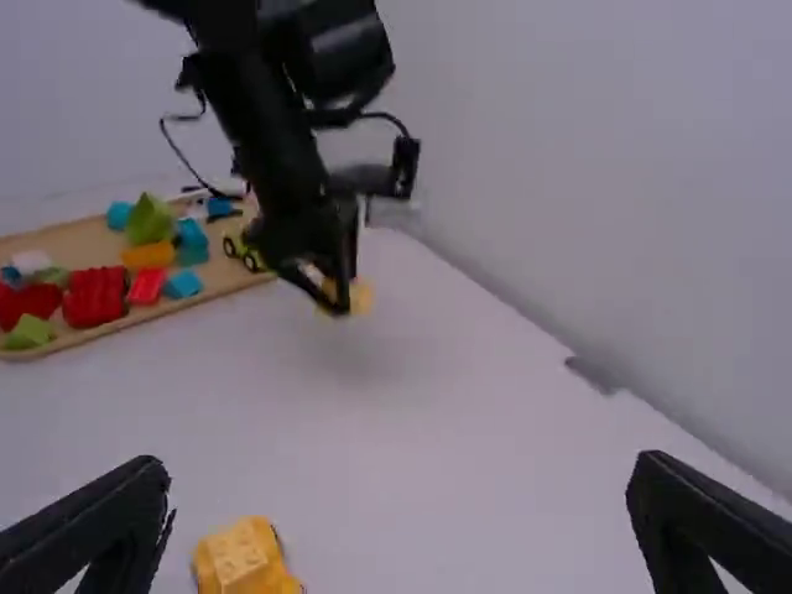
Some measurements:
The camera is 38.3 centimeters above the table.
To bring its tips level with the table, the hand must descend 29.8 centimeters.
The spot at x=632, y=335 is 4.7 centimeters above the table.
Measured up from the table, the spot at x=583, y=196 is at 16.8 centimeters.
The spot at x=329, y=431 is 0.0 centimeters above the table.
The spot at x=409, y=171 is 24.3 centimeters above the table.
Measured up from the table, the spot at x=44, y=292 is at 2.2 centimeters.
